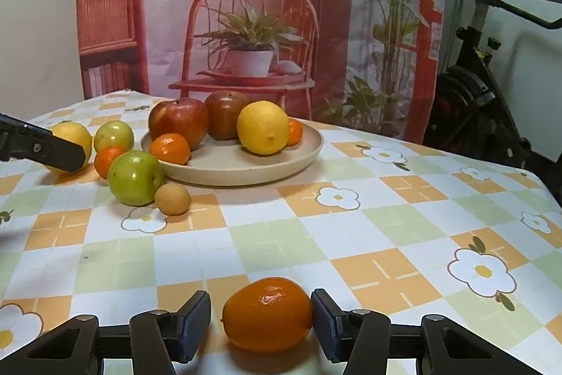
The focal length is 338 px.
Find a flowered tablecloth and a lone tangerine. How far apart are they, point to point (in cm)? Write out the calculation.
Flowered tablecloth: at (389, 277), depth: about 19.9 cm
Lone tangerine: at (268, 315), depth: about 12.7 cm
Offset across the image: about 7.8 cm
Depth offset = 19.9 - 12.7 = 7.2 cm
Total distance = sqrt(offset across the image^2 + depth offset^2) = sqrt(7.8^2 + 7.2^2) = 10.6 cm
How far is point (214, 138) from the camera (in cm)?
39.0
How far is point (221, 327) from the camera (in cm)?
16.7
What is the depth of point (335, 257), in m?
0.217
